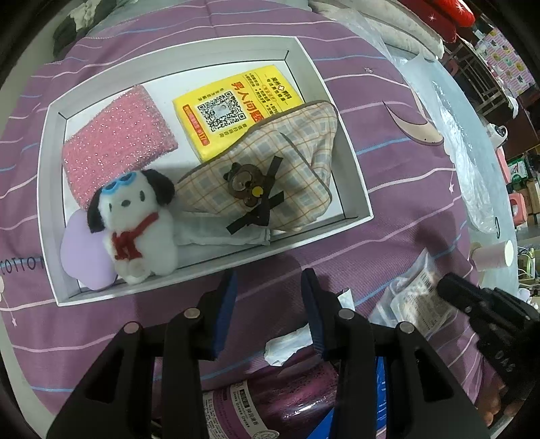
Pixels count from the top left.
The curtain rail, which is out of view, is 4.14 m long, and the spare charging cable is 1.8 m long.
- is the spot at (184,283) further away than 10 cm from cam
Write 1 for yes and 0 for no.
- 1
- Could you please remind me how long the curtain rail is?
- 4.14 m
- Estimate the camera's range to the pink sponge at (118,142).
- Roughly 12.5 cm.
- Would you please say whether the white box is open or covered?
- The white box is open at the top.
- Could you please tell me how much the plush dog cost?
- I'm afraid the photo can't tell me what the plush dog cost.
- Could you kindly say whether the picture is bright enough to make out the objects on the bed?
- Yes, the picture is bright enough to make out the objects clearly.
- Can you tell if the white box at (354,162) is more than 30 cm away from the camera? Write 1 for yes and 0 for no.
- 0
